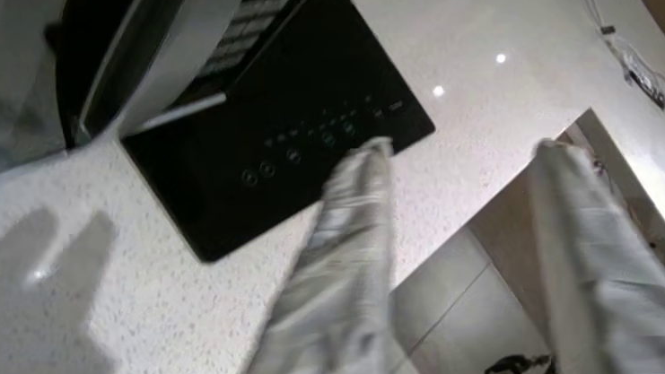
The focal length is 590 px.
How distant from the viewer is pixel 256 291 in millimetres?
425

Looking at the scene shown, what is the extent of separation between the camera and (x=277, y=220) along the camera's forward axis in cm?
45.4

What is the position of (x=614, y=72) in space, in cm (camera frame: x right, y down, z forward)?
(49.8, -20.4, 97.3)

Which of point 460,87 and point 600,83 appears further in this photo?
point 600,83

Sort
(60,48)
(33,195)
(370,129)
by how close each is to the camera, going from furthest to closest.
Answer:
(370,129)
(33,195)
(60,48)

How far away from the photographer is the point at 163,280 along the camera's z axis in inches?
15.55

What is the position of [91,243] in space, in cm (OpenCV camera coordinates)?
(-14.8, 3.5, 38.3)

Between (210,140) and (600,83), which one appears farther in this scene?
(600,83)

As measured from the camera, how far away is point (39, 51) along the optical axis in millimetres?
247

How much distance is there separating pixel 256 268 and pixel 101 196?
113 millimetres

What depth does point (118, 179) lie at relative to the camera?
409 millimetres

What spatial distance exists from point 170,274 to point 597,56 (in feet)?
2.775

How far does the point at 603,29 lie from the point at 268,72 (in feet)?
2.514

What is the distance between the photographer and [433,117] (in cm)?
62.3

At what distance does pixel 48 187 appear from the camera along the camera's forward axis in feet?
1.258

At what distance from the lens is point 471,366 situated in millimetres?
1595

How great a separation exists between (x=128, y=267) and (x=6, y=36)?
19.2cm

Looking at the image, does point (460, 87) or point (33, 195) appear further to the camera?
point (460, 87)

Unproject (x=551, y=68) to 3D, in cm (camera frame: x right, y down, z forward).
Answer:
(33.0, -17.9, 84.3)

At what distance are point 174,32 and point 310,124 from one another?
0.836ft

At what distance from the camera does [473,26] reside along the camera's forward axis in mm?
763

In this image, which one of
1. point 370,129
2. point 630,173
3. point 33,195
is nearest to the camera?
point 33,195

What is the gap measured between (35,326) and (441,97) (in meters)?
0.456
